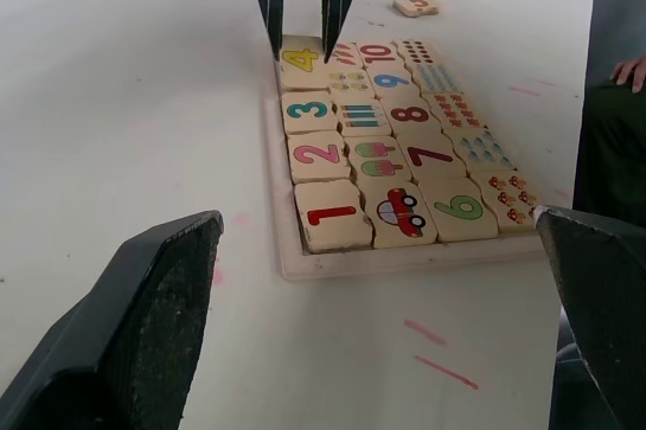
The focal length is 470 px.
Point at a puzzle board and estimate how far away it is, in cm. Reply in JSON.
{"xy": [385, 193], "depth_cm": 20.8}
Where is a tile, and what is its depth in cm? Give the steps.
Pixel: (334, 223)
Endpoints: (300, 219), (363, 212)
Apparent span = √((363 − 300)² + (219 − 212)²) = 63 px
Real span ≈ 2.6 cm
Depth = focal length × real span / apparent span = 470 × 2.6 / 63 = 19.4 cm
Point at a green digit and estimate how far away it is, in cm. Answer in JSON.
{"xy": [472, 212], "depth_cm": 20.4}
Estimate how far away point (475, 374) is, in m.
0.154
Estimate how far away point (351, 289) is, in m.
0.174
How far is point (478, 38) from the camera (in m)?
0.359
